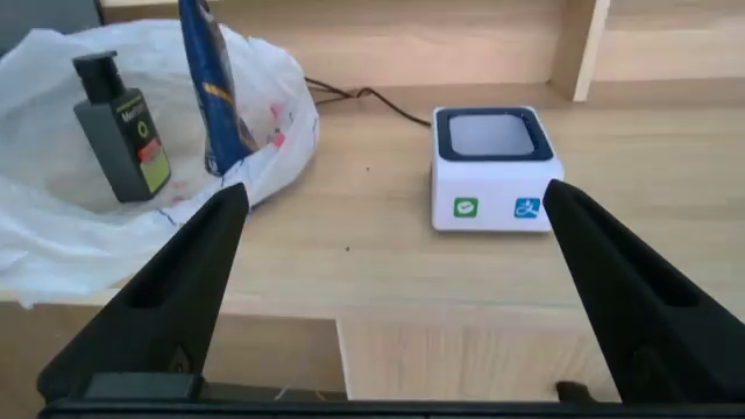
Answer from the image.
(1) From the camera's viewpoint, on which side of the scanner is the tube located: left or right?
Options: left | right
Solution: left
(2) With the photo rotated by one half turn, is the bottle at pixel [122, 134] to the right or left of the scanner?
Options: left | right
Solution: right
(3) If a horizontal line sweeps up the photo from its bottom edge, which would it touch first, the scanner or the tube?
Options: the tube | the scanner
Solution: the scanner
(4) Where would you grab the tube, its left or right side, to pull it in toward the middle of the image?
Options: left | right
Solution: right
